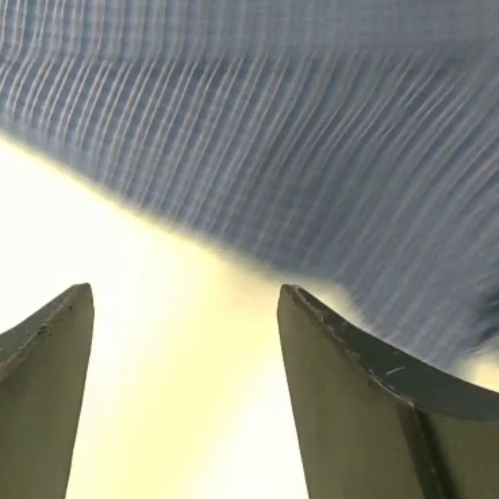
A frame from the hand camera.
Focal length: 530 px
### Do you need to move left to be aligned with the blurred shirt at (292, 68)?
No.

